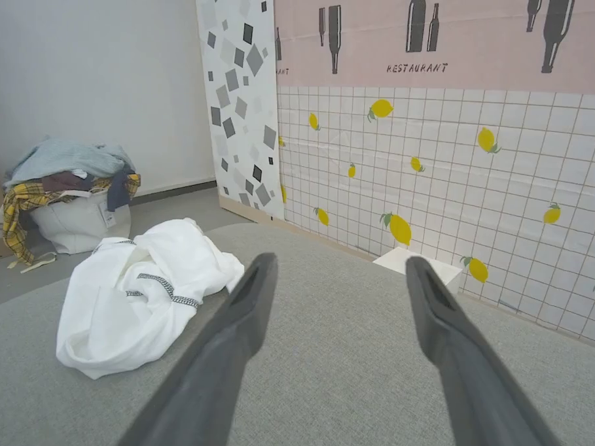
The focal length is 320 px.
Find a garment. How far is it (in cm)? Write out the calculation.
Position in the image: (144, 280)
Opposite edges: (63, 363), (202, 232)
Apparent span = √((202 − 63)² + (363 − 232)²) = 191 px
True span ≈ 21.3 cm
Depth = focal length × true span ÷ apparent span = 320 × 21.3 ÷ 191 = 35.7 cm
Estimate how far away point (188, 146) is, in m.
1.930
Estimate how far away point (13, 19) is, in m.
1.246
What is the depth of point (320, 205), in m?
1.263
